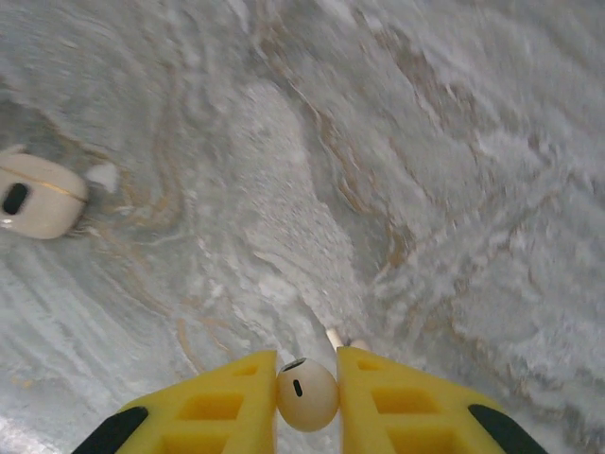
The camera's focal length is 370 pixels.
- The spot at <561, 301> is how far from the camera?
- 26 cm from the camera.
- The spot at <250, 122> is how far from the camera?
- 26 cm from the camera.
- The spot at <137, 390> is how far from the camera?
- 21 cm from the camera.
